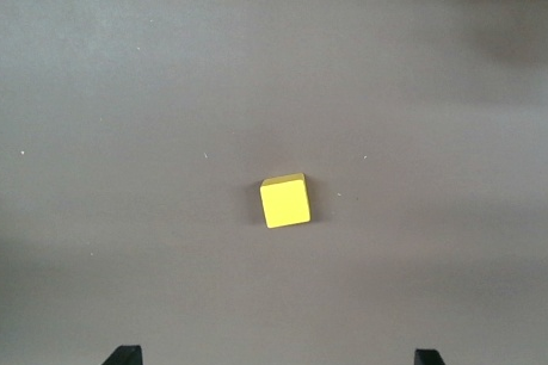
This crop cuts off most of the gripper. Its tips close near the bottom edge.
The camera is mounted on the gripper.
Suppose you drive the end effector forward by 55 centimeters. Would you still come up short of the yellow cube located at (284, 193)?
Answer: no
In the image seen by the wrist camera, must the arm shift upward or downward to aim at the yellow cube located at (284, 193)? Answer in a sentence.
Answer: Aiming the end effector at the yellow cube located at (284, 193) requires, in the camera image, a move up.
